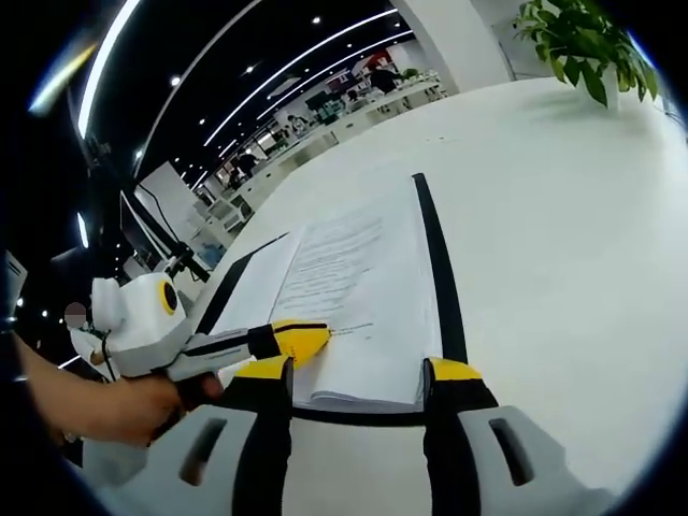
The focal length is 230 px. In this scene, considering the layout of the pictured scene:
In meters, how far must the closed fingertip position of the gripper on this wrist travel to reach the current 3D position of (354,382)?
0.022

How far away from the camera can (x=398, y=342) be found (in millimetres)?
144

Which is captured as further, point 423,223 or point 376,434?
point 423,223

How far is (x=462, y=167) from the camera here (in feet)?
0.904

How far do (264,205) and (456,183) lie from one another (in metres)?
0.753

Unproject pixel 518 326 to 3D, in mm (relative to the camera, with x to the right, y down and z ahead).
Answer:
(107, 41, 114)

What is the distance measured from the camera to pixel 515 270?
0.140m

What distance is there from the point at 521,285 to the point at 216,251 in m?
4.174

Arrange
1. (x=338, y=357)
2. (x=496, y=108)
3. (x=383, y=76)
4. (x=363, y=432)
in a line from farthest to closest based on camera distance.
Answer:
(x=383, y=76) → (x=496, y=108) → (x=338, y=357) → (x=363, y=432)

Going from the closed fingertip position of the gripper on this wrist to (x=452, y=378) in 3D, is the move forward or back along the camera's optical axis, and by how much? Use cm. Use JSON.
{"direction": "back", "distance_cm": 4.6}

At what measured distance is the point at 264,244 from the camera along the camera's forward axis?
0.474 metres

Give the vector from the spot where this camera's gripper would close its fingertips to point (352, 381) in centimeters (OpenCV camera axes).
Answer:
(-0.5, 1.8, 1.3)

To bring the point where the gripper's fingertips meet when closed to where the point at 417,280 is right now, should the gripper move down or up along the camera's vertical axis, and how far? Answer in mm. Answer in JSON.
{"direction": "up", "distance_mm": 48}

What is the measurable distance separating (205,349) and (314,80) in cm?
681.4

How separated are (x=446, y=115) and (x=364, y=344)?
64.4cm

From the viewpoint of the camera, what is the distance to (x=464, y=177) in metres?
0.254

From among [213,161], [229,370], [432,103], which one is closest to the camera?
[229,370]

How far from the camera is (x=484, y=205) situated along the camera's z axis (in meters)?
0.203

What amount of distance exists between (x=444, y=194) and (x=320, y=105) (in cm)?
593.9

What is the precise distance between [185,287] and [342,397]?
2.056m

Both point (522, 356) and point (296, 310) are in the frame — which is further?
point (296, 310)

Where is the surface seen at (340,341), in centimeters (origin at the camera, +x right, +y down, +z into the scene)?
(-1.0, 6.2, 17.2)

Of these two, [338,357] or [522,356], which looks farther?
[338,357]

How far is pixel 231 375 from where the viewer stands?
0.716 ft

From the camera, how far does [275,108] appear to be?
4.759 meters

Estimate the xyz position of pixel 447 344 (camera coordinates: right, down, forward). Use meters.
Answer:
(0.062, 0.054, 0.134)

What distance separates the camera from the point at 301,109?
4.899 m
